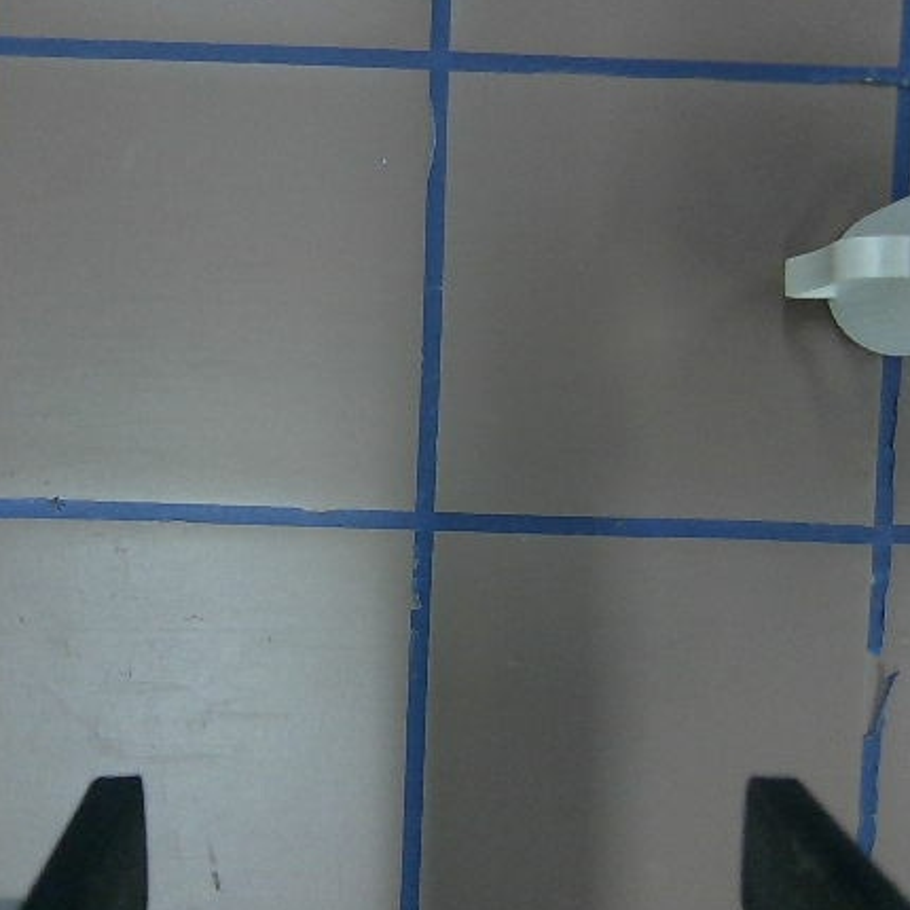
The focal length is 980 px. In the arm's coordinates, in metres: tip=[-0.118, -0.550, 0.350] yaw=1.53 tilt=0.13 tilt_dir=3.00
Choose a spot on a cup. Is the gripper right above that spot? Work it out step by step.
Cup: pixel (889, 290)
Where the gripper would land: (382, 570)
Offset right in the picture ≈ 0.232 m
Offset up in the picture ≈ 0.130 m
Picture right, in the arm's axes = (cos(yaw), sin(yaw)) = (cos(1.53), sin(1.53)) = (0.041, 0.999)
Picture up, in the arm's axes = (-sin(yaw), cos(yaw)) = (-0.999, 0.041)
Move = offset right × picture right + offset up × picture up = 0.232 × (0.041, 0.999) + 0.130 × (-0.999, 0.041) = (-0.120, 0.237) m
Target = tip + move = (-0.118, -0.550) + (-0.120, 0.237) = (-0.238, -0.313) m
Length of the move = √((-0.120)² + 0.237²) = 0.266 m
Lined up (within 0.02 m)? 0.266 ≥ 0.02, so no
